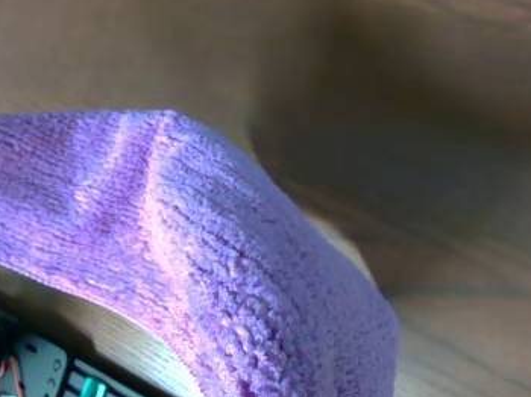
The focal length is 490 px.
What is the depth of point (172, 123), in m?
0.180
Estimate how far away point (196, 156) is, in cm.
16.4
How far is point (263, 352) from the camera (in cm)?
9.1
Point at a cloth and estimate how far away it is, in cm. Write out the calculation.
Pixel: (106, 200)
Opposite edges: (92, 300), (202, 126)
Size in pixels = sqrt((202 - 92)^2 + (300 - 126)^2) = 206 px
True size: about 7.8 cm
Distance from the camera = focal length * true size / size in pixels = 490 * 7.8 / 206 = 18.6 cm
